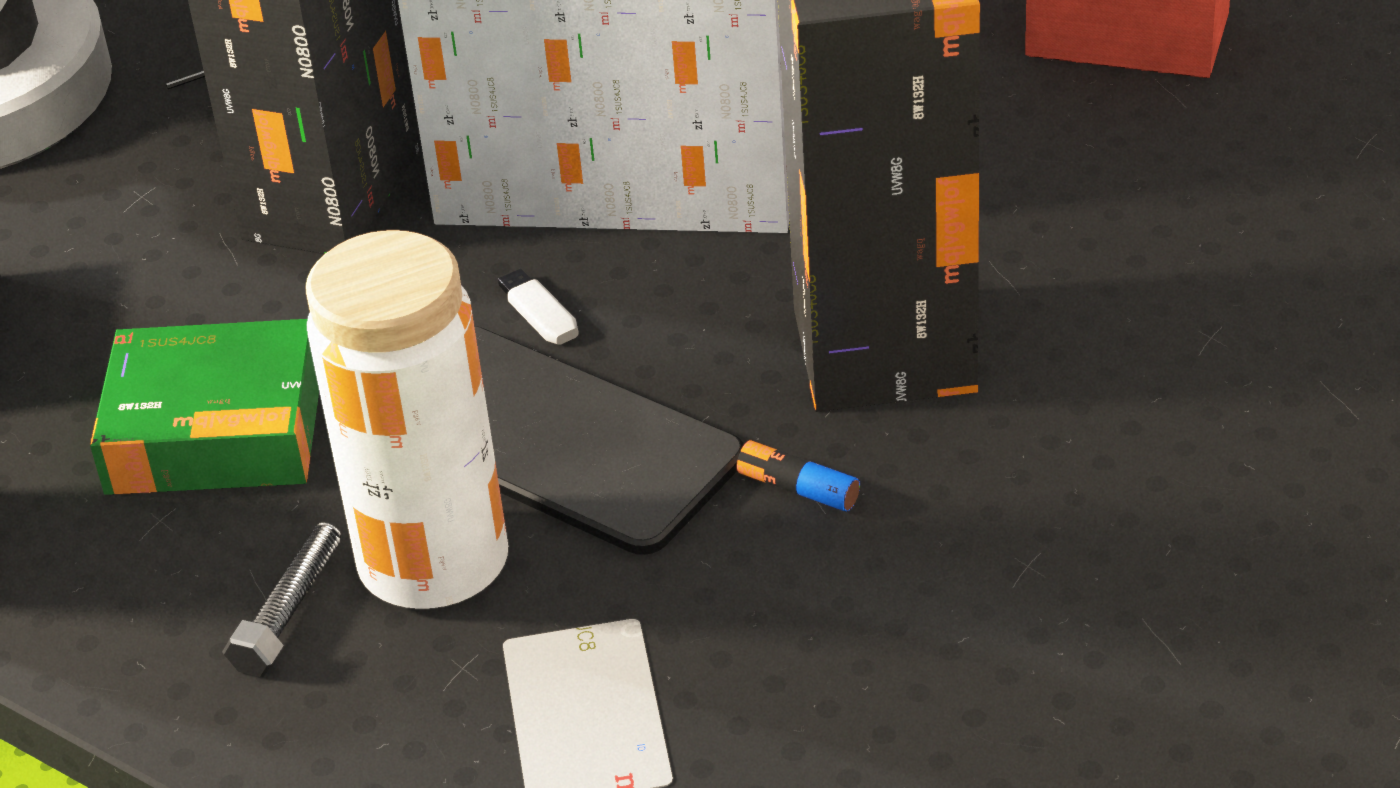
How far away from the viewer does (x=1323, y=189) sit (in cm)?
124.8

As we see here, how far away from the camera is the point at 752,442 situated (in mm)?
1127

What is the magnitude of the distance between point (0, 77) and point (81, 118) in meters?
0.043

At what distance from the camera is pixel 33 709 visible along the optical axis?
3.479 feet

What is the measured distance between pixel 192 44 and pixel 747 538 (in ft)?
1.522

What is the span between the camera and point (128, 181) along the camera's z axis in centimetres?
131.1

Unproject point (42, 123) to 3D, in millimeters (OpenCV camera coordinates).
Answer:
(-316, -130, 1320)

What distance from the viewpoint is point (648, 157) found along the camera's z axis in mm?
1229

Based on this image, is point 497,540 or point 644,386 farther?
point 644,386

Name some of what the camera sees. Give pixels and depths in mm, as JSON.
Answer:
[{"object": "plug", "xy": [539, 307], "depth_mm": 1209}, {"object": "phone", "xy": [597, 448], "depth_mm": 1138}]

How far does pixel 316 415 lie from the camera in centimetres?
117.7

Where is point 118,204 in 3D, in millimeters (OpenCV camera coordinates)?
(-274, -89, 1298)

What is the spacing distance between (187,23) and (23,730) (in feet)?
1.532

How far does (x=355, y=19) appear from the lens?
1.219m

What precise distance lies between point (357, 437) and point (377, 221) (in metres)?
0.271

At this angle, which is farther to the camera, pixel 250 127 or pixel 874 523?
pixel 250 127

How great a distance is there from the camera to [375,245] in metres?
1.019
